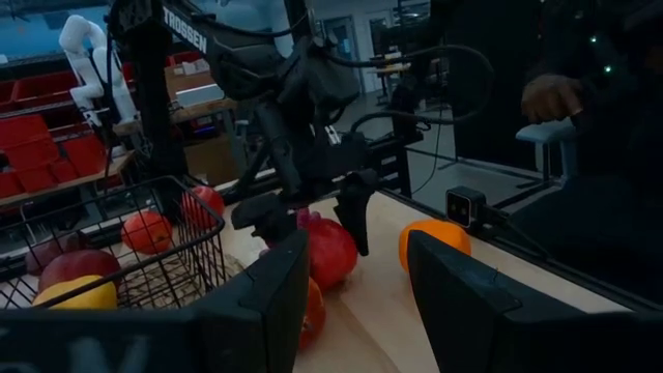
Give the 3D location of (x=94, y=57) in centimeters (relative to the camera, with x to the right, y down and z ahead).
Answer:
(-152.1, -84.2, 211.0)

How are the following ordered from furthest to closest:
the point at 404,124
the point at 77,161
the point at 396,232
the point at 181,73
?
the point at 181,73, the point at 77,161, the point at 404,124, the point at 396,232

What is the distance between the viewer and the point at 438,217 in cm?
51.1

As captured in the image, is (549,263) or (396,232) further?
(396,232)

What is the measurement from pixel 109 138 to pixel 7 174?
1.854ft

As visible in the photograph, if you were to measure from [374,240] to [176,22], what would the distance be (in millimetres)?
401

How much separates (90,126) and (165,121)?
6.814 ft

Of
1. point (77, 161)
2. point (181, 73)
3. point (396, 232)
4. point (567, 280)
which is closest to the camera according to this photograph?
point (567, 280)

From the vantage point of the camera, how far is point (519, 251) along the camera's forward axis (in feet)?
1.294

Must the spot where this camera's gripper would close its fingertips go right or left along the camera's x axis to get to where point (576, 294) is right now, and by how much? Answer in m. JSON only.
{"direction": "right", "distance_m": 0.224}

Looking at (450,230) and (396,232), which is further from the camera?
(396,232)

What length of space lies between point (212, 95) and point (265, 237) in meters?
2.540

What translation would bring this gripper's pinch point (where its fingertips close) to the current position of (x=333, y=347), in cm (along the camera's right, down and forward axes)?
(-1.1, 13.4, 21.5)

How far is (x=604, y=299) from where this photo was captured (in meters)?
0.309

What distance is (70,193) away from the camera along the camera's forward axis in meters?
2.142

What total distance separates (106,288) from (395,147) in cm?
70.1

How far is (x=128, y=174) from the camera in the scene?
7.903ft

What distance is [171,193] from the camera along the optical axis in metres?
0.653

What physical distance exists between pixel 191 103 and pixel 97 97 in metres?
0.597

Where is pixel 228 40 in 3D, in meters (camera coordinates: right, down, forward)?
(-0.127, -0.180, 0.403)

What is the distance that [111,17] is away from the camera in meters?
0.502

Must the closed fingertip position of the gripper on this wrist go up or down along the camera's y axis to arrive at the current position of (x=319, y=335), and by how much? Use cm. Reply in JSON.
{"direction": "down", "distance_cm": 12.8}

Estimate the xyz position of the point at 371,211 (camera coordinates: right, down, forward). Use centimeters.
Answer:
(6.4, 3.8, 58.0)

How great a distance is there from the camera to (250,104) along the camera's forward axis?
391 millimetres

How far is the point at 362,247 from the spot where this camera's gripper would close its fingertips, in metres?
0.311

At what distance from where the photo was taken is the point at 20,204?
2045 mm

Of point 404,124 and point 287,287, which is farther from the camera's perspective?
point 404,124
